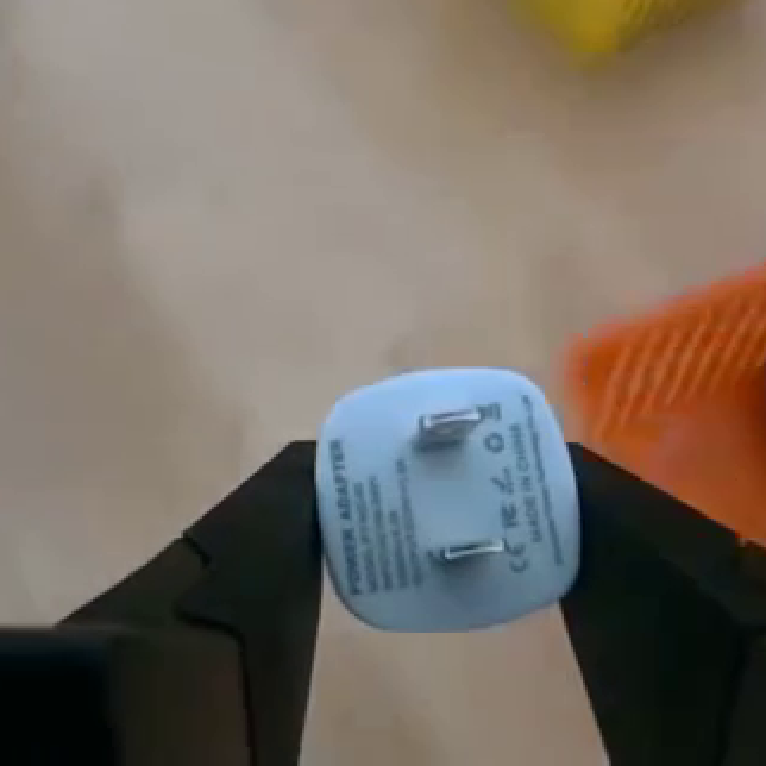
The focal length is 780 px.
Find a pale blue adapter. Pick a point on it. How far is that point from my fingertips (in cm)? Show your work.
Where the fingertips would meet: pixel (429, 473), depth ≈ 10.9 cm
Pale blue adapter: pixel (443, 500), depth ≈ 9.0 cm
Ahead = object depth - fingertip depth = 9.0 - 10.9 = -1.9 cm
Right of the fingertips ≈ 0.0 cm
Down from the fingertips ≈ 0.0 cm
Total distance = √(ahead² + right² + down²) = √((-1.9)² + 0.0² + 0.0²) = 1.9 cm
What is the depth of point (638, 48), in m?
0.275
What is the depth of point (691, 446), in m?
0.217
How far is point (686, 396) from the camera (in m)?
0.216
